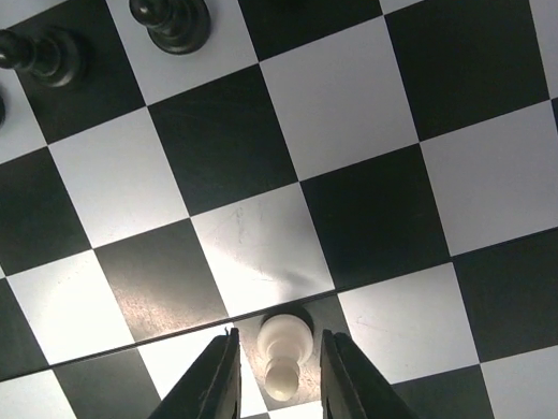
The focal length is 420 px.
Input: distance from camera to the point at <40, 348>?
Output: It's roughly 13.1 cm from the lens.
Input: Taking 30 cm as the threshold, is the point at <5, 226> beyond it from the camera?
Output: no
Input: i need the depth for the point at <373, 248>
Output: Roughly 11.3 cm from the viewpoint.
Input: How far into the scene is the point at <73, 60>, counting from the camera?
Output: Approximately 10.3 cm.
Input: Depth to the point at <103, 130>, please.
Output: 11.2 cm, roughly.
